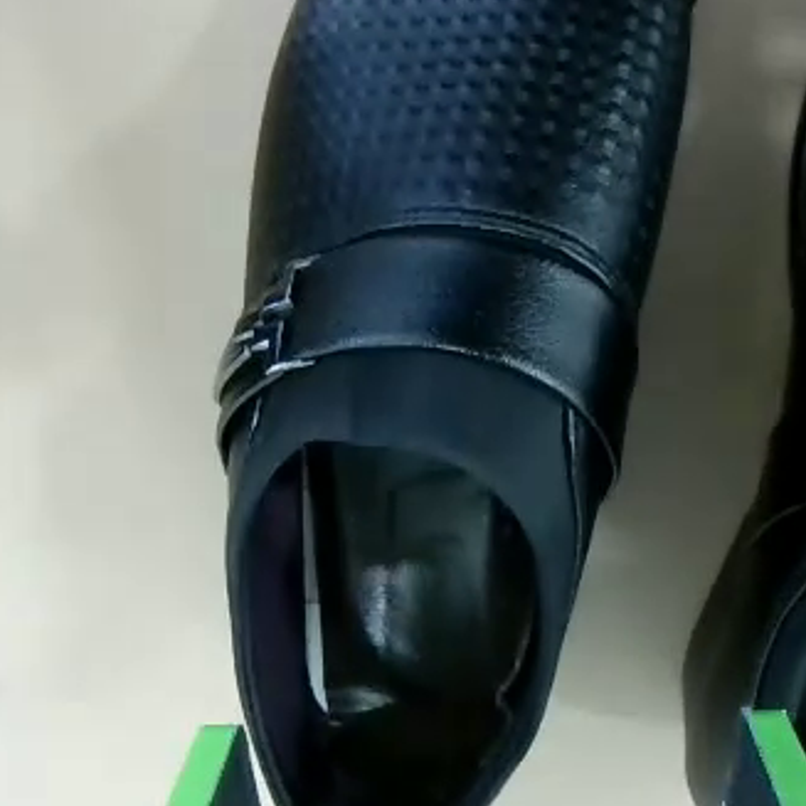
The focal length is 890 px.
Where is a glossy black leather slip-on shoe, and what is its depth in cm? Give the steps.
Location: (484, 70)
Opposite edges: (234, 335), (625, 406)
Span in the image = sqrt((625 - 234)^2 + (406 - 335)^2) = 397 px
Physical span: about 7.4 cm
Depth = focal length * physical span / span in the image = 890 * 7.4 / 397 = 16.6 cm
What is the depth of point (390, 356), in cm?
14.2
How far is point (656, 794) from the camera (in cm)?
28.4
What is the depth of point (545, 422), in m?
0.146
